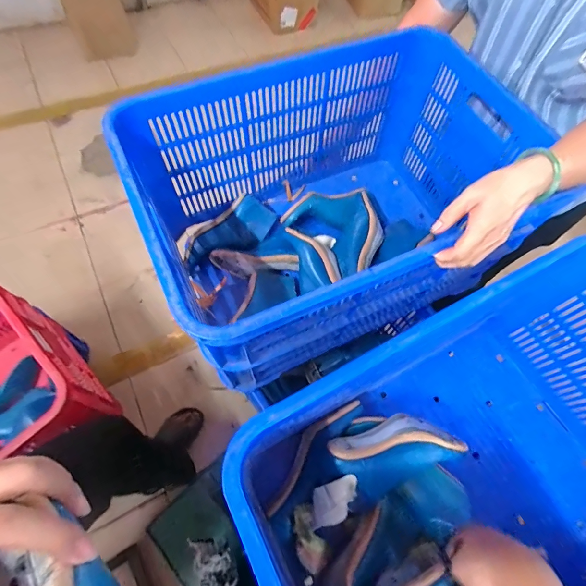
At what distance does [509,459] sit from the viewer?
645 mm

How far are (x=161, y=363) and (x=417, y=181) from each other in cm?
108.7

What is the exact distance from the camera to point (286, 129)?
2.279ft

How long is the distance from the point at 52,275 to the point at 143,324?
1.694ft

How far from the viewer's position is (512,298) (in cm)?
64.3

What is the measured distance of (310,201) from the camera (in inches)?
29.97

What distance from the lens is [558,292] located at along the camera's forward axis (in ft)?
1.898

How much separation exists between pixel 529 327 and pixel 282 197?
1.941ft

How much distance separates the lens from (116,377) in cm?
136.3

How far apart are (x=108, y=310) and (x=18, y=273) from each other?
500mm

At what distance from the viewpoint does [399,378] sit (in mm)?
674

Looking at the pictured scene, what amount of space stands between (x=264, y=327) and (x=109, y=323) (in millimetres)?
1421

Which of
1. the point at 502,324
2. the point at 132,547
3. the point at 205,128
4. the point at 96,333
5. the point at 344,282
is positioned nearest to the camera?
the point at 344,282

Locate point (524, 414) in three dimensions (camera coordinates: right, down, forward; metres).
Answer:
(0.455, 0.238, 0.675)

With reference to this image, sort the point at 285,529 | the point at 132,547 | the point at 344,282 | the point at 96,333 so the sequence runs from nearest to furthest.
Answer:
the point at 344,282 < the point at 285,529 < the point at 132,547 < the point at 96,333

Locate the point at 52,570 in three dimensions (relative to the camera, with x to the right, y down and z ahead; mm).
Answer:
(-144, 166, 209)

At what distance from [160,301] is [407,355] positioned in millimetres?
1188

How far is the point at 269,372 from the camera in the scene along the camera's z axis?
2.024 ft

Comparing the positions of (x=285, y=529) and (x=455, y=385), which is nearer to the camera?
(x=285, y=529)

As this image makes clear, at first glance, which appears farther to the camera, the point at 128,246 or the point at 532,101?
the point at 128,246

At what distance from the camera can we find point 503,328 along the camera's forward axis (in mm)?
700

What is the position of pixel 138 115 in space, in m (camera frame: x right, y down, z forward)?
(-0.238, -0.274, 0.537)

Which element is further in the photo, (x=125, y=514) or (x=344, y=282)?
(x=125, y=514)
